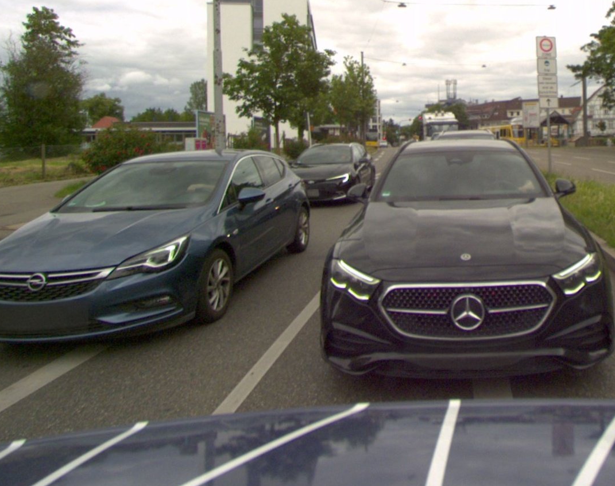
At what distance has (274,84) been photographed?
2859cm

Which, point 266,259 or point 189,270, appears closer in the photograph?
point 189,270

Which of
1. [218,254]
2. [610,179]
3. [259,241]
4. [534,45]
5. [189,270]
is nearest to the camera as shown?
[189,270]

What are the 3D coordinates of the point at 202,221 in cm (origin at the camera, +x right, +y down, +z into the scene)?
(-86, -23, 519)

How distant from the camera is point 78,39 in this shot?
61.6 meters

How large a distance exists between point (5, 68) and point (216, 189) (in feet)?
178

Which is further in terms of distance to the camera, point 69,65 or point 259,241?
point 69,65

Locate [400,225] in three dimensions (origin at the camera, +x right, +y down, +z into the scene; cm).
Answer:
(75, -12, 412)

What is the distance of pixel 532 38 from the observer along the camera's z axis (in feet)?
39.7

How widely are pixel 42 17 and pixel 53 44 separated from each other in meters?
2.68

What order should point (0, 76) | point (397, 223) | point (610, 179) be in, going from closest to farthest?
point (397, 223) < point (610, 179) < point (0, 76)

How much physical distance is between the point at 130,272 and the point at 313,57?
25.2 meters

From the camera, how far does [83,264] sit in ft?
14.9

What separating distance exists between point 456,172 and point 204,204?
2.68 m

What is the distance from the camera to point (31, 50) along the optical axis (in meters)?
52.5

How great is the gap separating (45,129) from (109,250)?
179 ft

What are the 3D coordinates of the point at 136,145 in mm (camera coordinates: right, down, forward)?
(-4790, -3017, 17325)

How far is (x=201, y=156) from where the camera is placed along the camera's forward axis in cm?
3172

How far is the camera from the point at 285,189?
7046mm

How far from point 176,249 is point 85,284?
63cm

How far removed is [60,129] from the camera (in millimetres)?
54540

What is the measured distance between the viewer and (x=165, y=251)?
468 cm

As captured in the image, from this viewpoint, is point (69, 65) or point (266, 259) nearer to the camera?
point (266, 259)
